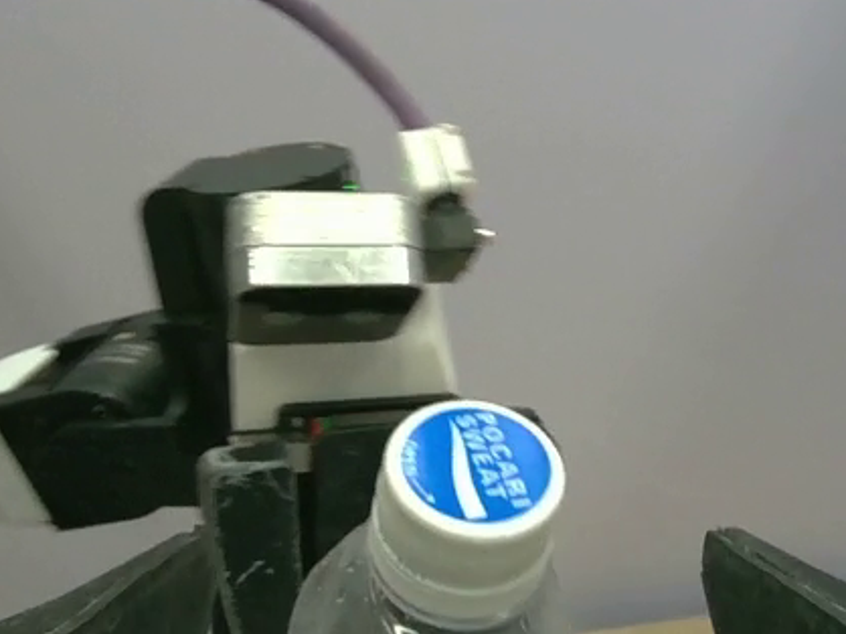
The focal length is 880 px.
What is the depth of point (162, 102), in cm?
60.5
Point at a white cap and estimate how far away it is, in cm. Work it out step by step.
Position in the image: (472, 466)
Opposite edges: (441, 620), (488, 404)
Size in the image = sqrt((488 - 441)^2 + (620 - 404)^2) = 221 px
Physical size ≈ 3.5 cm
Depth = focal length * physical size / size in the image = 880 * 3.5 / 221 = 13.9 cm
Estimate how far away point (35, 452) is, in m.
0.314
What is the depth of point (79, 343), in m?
0.338
